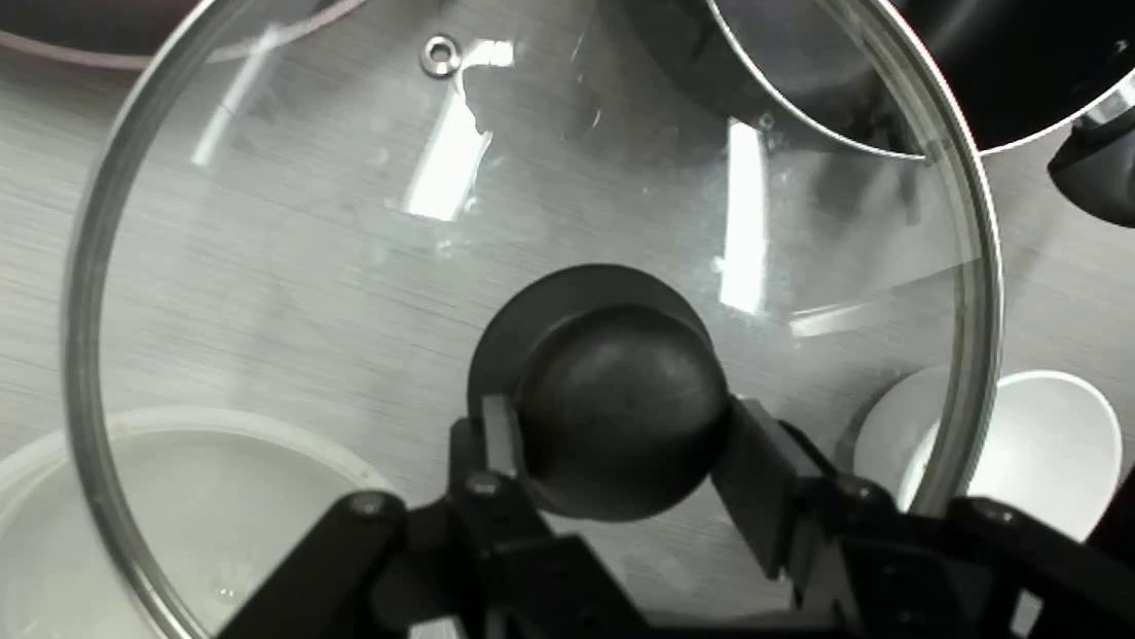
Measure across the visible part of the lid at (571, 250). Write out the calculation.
Actual span ~ 23.7 cm
Edges: (64, 353), (981, 168)
Span in pixels = sqrt((981 - 64)**2 + (353 - 168)**2) = 935 px
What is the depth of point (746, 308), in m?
0.415
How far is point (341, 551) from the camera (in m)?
0.107
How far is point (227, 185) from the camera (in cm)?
35.8
